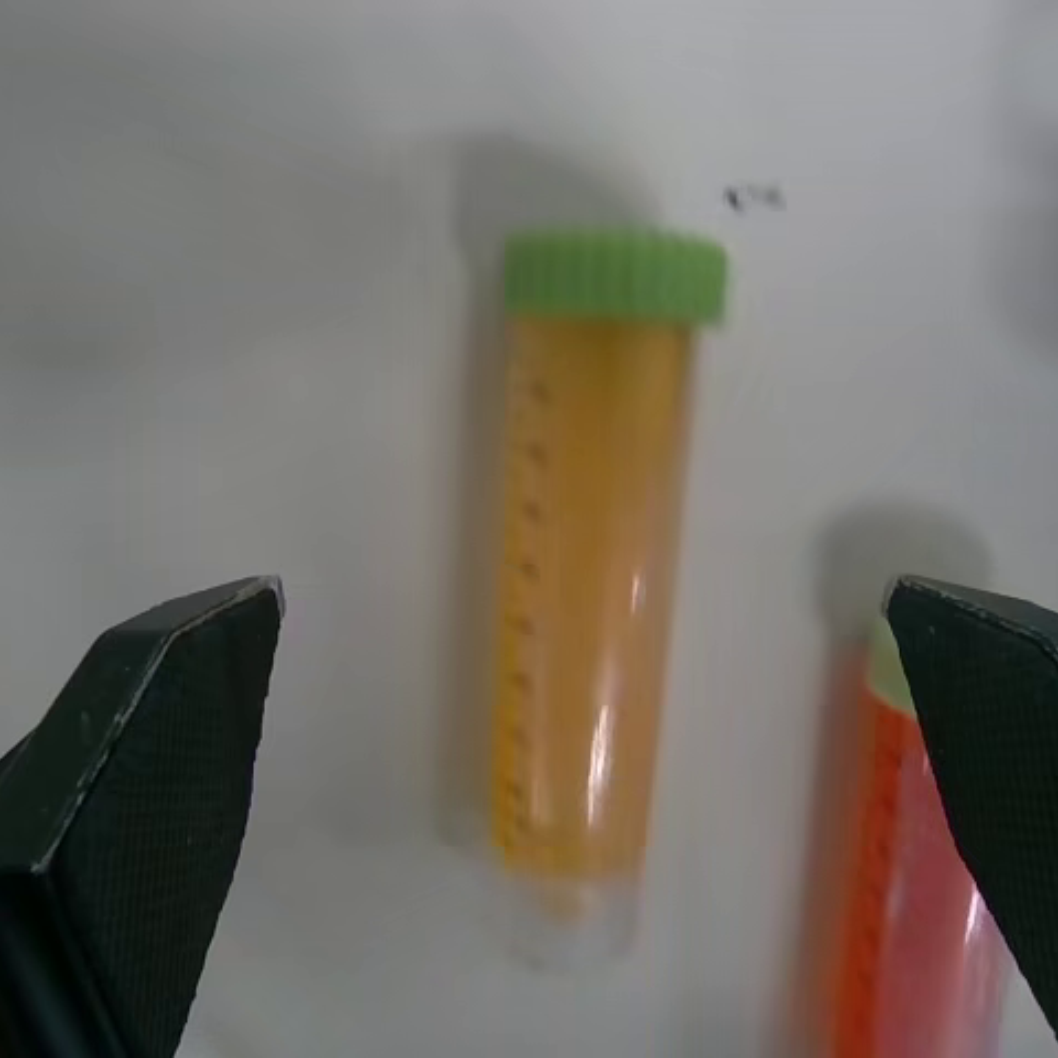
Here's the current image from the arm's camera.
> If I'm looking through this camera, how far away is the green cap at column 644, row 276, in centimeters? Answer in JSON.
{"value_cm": 12.0}
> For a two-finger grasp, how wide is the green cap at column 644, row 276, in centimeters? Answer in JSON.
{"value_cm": 1.2}
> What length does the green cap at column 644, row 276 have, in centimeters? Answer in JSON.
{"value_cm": 3.3}
